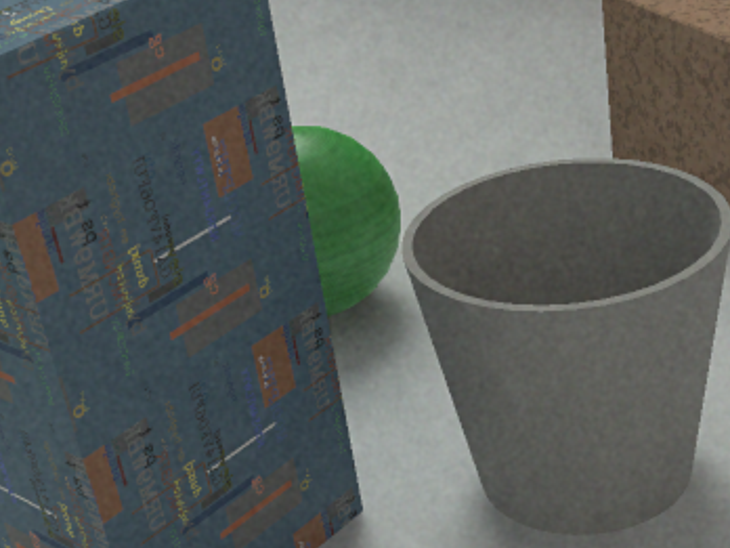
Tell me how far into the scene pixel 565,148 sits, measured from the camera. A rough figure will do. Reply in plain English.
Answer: 65 cm from the camera.
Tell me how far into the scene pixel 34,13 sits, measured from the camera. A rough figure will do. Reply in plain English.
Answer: 34 cm from the camera.
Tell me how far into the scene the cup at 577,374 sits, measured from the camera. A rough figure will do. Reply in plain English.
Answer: 38 cm from the camera.
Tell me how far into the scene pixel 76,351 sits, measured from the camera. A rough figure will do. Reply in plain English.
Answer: 34 cm from the camera.
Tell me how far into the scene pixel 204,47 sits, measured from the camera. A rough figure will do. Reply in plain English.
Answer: 35 cm from the camera.
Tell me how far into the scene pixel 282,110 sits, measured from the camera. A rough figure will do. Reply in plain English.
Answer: 38 cm from the camera.
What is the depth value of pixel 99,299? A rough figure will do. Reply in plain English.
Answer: It's 35 cm away.
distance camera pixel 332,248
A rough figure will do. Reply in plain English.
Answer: It's 51 cm away.
